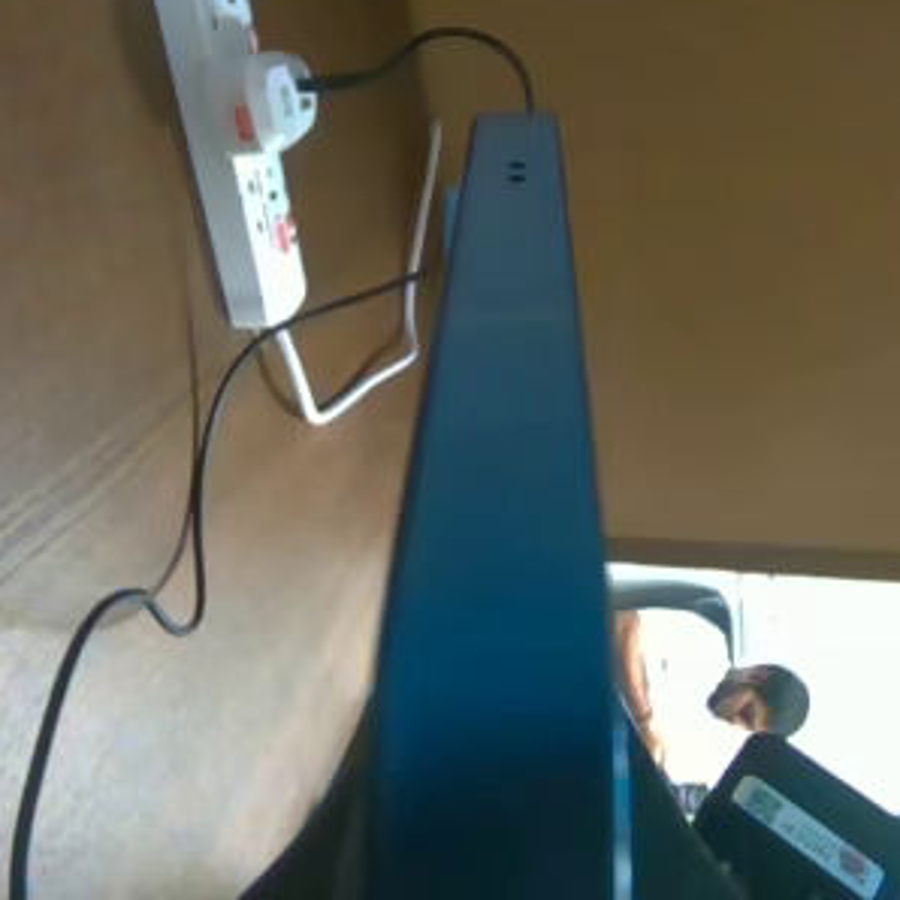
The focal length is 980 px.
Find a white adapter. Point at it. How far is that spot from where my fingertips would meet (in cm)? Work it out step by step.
Where the fingertips would meet: at (517, 705), depth ≈ 9.5 cm
White adapter: at (246, 110), depth ≈ 49.9 cm
Ahead = object depth - fingertip depth = 49.9 - 9.5 = 40.4 cm
Right of the fingertips ≈ -14.2 cm
Down from the fingertips ≈ -16.0 cm
Distance = √(ahead² + right² + down²) = √(40.4² + (-14.2)² + (-16.0)²) = 45.7 cm
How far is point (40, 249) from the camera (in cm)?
41.6
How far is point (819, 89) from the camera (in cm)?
81.6
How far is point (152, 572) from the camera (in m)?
0.486
